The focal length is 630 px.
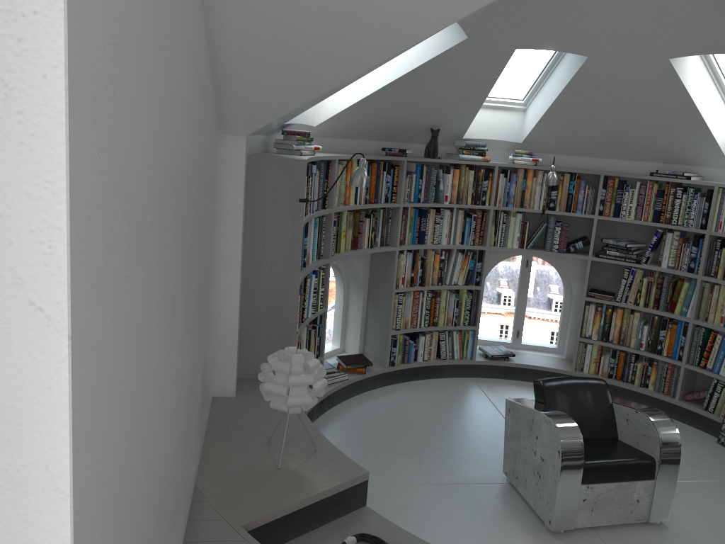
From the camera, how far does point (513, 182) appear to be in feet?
18.8

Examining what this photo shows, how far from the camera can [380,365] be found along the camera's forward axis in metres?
5.69

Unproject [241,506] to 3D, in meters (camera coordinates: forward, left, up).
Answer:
(2.58, 0.50, -1.04)

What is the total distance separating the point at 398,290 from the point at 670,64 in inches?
108

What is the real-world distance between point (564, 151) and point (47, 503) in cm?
571

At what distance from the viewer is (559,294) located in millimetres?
32076

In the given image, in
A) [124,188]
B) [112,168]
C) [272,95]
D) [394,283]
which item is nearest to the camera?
[112,168]

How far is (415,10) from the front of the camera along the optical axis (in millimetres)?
2200

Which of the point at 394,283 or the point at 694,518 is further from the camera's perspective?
the point at 394,283

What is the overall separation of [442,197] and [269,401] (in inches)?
107

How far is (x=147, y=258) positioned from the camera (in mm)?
1332

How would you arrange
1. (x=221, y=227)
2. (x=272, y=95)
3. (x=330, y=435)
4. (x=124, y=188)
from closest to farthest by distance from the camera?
(x=124, y=188)
(x=272, y=95)
(x=221, y=227)
(x=330, y=435)

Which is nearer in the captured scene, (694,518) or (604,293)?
(694,518)

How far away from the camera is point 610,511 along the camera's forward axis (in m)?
3.76

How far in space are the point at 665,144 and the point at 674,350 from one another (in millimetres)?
1786

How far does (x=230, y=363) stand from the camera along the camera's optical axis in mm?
3559

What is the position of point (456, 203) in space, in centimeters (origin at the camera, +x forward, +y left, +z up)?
(569, -85, 45)

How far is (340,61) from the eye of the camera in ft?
8.37

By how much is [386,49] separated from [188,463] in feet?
5.82

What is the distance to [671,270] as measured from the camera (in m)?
5.37

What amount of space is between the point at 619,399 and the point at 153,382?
3.71m

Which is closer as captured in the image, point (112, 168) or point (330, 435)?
point (112, 168)

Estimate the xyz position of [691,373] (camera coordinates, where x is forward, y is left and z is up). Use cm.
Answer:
(548, -287, -105)
